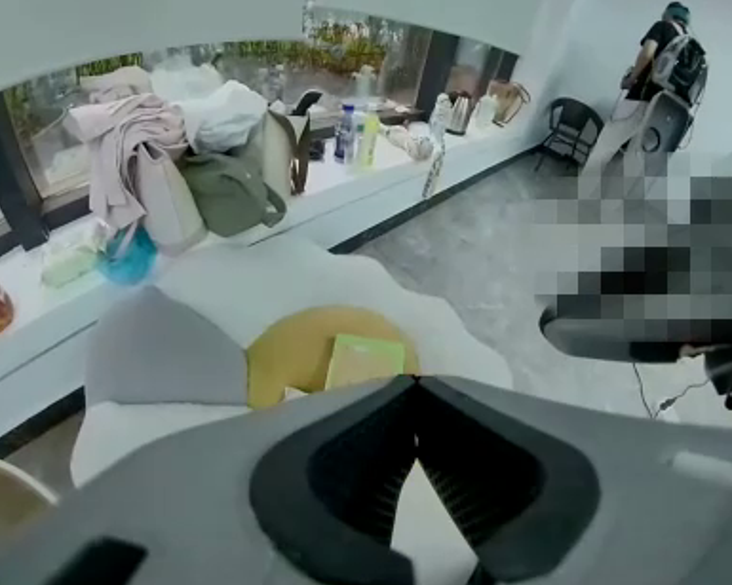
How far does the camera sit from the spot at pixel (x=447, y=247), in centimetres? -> roughly 134.8 centimetres
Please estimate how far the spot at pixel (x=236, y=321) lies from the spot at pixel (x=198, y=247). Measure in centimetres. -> roughly 19.8 centimetres
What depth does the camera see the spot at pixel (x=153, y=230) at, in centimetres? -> roughly 56.2 centimetres
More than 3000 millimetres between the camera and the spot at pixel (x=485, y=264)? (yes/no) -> no
